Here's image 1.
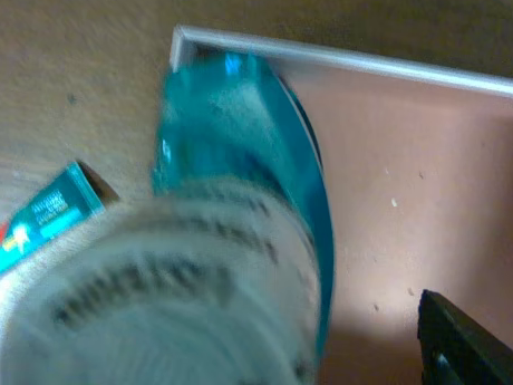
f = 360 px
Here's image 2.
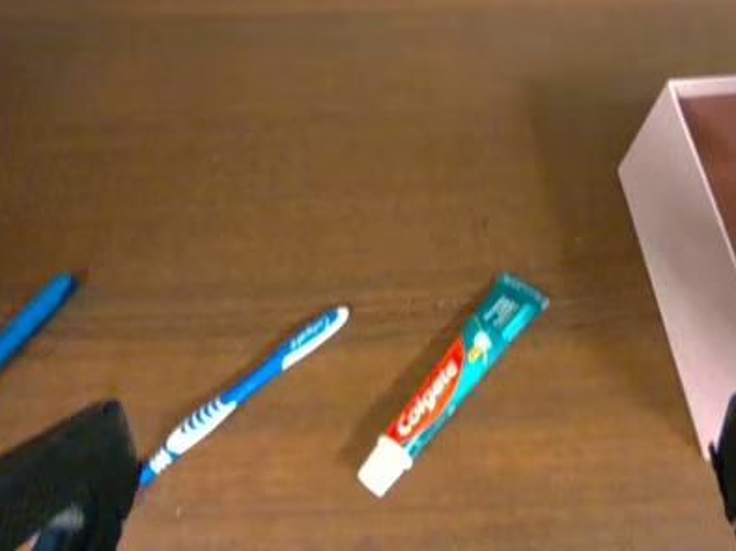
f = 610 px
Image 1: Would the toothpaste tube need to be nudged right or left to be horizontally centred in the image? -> Right.
